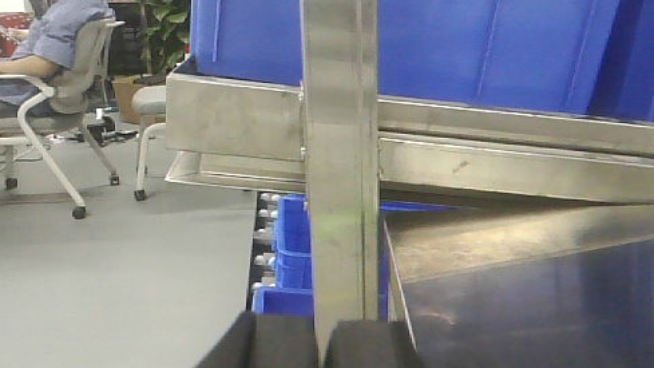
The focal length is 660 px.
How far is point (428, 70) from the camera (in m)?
0.712
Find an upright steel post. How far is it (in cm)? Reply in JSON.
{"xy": [339, 114], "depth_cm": 56.7}
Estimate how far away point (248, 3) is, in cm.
68.5
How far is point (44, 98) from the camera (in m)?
2.508
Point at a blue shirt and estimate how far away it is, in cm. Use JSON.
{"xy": [60, 31], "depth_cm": 248.6}
